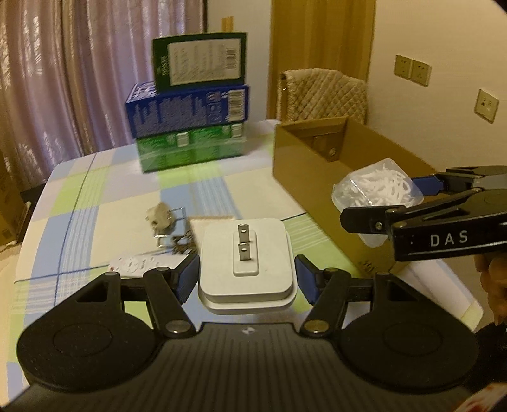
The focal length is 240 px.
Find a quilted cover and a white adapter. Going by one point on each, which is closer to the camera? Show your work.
Quilted cover: pixel (317, 93), depth ≈ 75.2 cm
White adapter: pixel (247, 259), depth ≈ 13.2 cm
Compare the depths: 13.2 < 75.2
Closer to the camera: white adapter
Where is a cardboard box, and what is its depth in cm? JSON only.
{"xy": [154, 113], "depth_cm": 45.5}
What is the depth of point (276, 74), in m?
0.709
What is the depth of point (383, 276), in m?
0.084
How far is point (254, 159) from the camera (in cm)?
59.6
